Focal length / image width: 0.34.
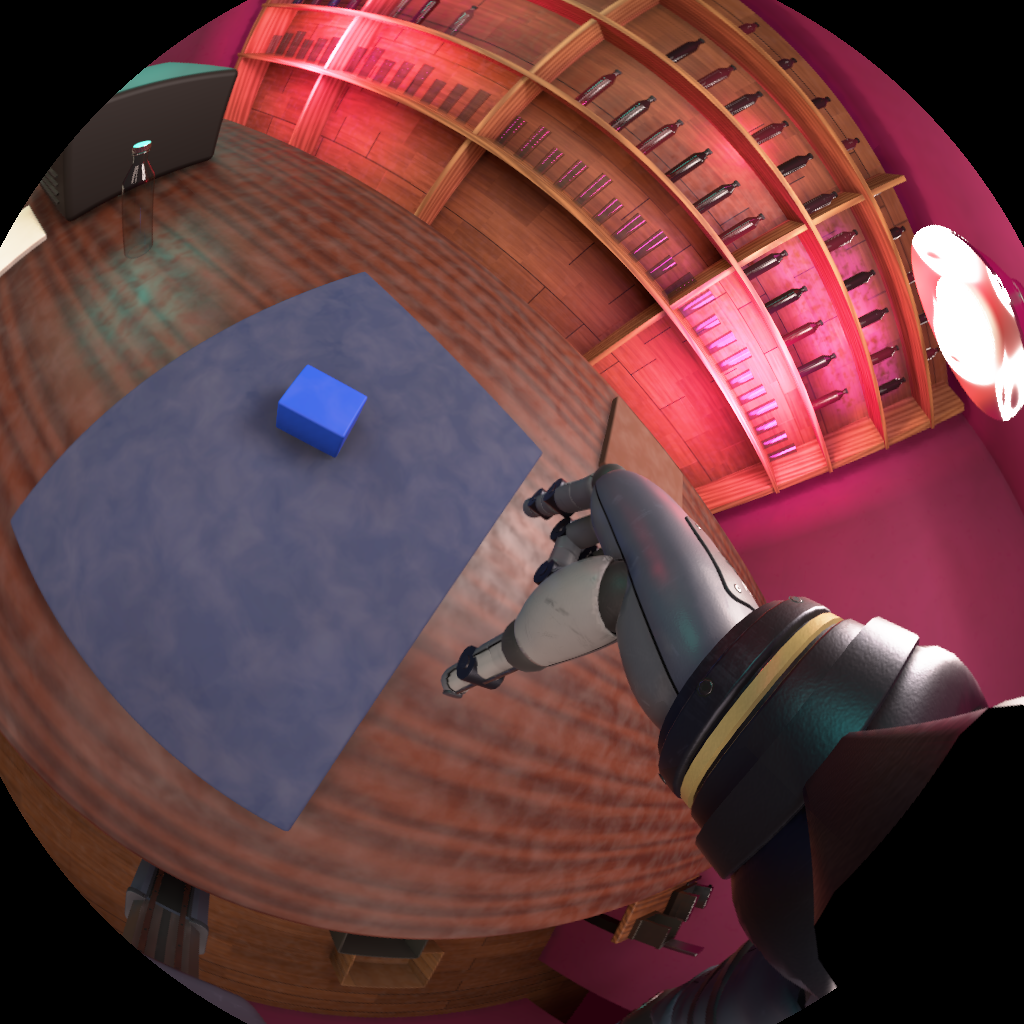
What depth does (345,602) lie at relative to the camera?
308mm

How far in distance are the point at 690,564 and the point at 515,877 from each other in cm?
56.8

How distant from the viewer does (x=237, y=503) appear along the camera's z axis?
0.868 ft

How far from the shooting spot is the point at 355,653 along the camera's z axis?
0.976 ft

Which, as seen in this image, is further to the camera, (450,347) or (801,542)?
(801,542)

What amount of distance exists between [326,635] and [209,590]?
4.88 inches

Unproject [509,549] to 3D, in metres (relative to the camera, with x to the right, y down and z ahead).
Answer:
(-0.004, 0.053, 0.490)

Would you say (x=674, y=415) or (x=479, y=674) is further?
(x=674, y=415)

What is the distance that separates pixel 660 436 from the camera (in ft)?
8.104

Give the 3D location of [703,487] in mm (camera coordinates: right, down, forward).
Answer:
(1629, -208, 2644)

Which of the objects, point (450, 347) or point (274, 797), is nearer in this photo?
point (274, 797)

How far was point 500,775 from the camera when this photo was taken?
364 millimetres

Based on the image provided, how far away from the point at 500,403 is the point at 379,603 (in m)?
0.387

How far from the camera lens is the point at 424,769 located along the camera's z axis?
12.39 inches

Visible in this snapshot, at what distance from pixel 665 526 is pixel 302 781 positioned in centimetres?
36.9

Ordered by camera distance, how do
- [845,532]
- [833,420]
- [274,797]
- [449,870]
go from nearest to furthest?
[274,797] → [449,870] → [845,532] → [833,420]

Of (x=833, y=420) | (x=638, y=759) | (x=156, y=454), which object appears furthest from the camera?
(x=833, y=420)

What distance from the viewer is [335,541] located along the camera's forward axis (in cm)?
32.1

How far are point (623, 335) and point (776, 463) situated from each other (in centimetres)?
155.8

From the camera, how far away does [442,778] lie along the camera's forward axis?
32.2 cm

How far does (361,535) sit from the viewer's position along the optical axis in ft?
1.115

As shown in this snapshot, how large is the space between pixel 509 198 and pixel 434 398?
6.412 feet

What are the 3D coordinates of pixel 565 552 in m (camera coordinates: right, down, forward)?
(0.027, 0.020, 0.173)
